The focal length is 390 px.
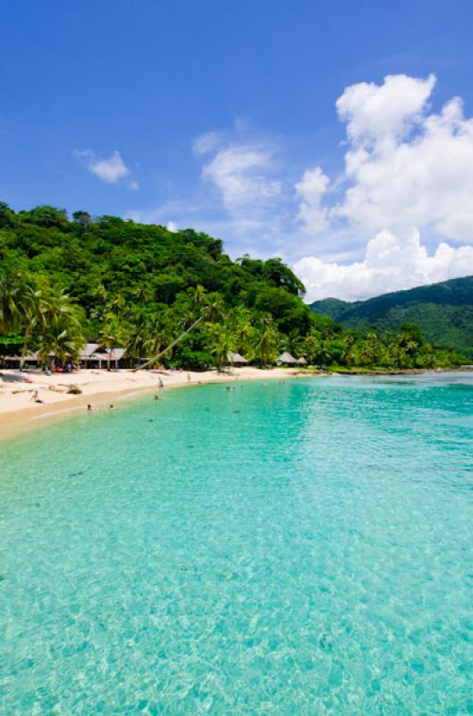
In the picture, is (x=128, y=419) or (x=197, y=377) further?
(x=197, y=377)

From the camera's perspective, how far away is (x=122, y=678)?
216 inches

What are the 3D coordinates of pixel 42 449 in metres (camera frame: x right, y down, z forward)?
(-8.89, 4.20, 17.84)

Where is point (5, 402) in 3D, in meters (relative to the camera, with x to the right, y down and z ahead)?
(-17.25, 3.31, 29.11)

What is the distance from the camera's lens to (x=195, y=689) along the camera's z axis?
212 inches

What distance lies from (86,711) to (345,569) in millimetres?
5526

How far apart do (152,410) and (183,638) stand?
82.5 ft

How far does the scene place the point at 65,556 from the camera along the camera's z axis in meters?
8.77

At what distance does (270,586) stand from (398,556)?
10.7 feet

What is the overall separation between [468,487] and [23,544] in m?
13.9

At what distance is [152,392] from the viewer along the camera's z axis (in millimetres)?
44469

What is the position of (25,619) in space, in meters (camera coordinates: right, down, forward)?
(-3.62, 4.49, 6.68)

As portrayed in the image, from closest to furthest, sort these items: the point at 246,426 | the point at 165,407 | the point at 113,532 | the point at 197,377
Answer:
1. the point at 113,532
2. the point at 246,426
3. the point at 165,407
4. the point at 197,377

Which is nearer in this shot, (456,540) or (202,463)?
(456,540)

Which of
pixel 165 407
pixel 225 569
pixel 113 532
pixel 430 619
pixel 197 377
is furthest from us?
pixel 197 377

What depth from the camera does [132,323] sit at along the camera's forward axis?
242 ft

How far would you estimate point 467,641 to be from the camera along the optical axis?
643 cm

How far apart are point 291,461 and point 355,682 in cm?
1128

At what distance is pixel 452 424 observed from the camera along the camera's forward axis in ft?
89.4

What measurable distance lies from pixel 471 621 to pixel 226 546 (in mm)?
5053

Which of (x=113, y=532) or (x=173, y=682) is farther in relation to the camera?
(x=113, y=532)

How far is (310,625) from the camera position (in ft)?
22.0

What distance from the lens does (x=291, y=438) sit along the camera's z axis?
70.4ft
